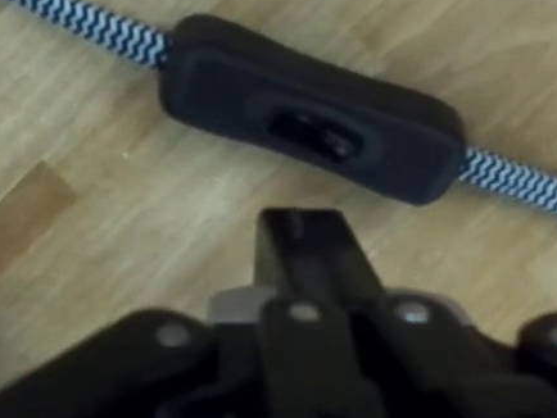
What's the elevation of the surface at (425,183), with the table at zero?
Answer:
0.7 inches.
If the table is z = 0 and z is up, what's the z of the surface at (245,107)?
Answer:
0.6 inches.
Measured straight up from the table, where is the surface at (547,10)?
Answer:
0.0 inches.
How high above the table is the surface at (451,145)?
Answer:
0.7 inches.
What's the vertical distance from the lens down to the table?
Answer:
7.3 inches.
